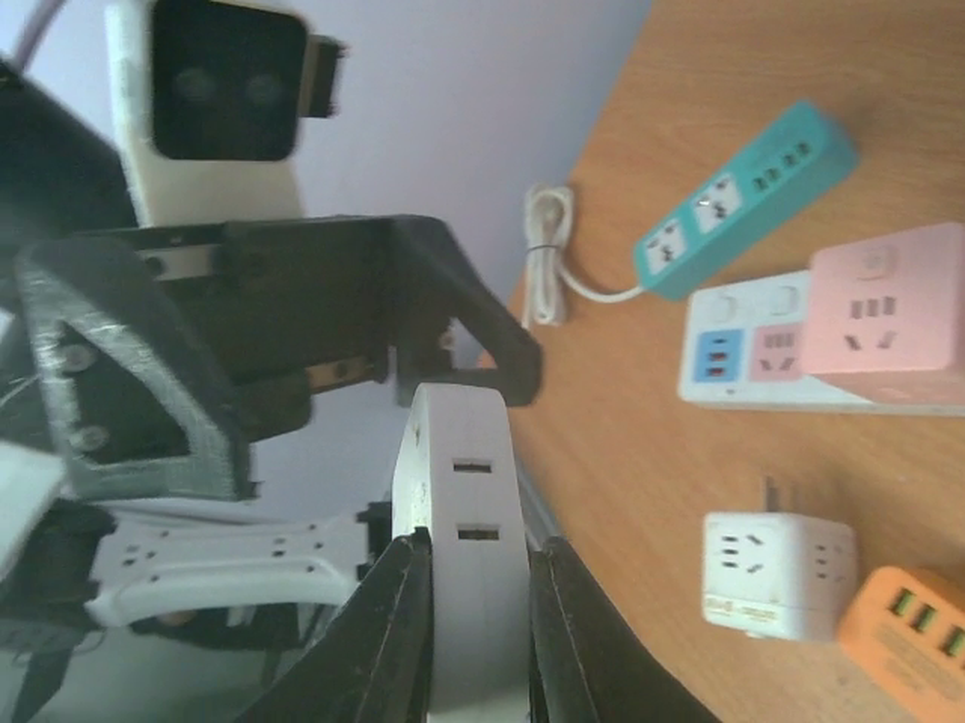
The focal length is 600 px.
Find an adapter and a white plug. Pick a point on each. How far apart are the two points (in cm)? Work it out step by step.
Adapter: pixel (805, 154), depth ≈ 35.5 cm
White plug: pixel (778, 568), depth ≈ 27.8 cm
Offset across the image ≈ 23.0 cm
Depth offset = 35.5 − 27.8 = 7.7 cm
Straight-line distance = √(offset across the image² + depth offset²) = √(23.0² + 7.7²) = 24.3 cm
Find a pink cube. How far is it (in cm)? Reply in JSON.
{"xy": [885, 323], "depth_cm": 23.2}
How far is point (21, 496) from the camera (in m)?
0.310
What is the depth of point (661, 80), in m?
0.549
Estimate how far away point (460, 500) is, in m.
0.098
